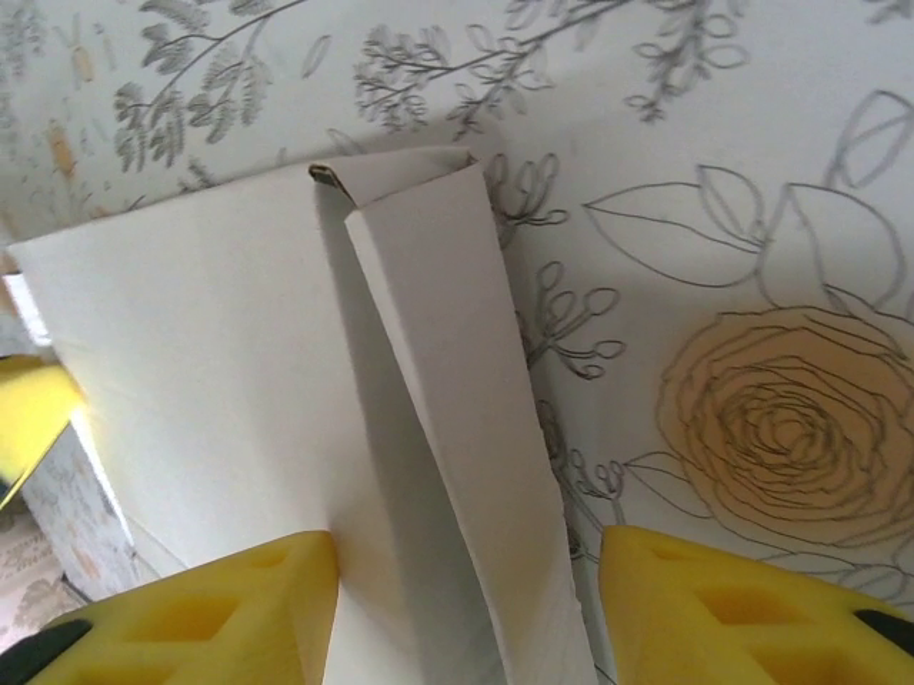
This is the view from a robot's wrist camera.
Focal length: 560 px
Given the gripper's current pointing direction, how far ahead of the fingertips is the paper box seen at (186, 371) in cm? Digits only.
4.0
left/right + up/down from the gripper axis to the paper box seen at (186, 371)
[cm]
left by 6.2; up by 1.3
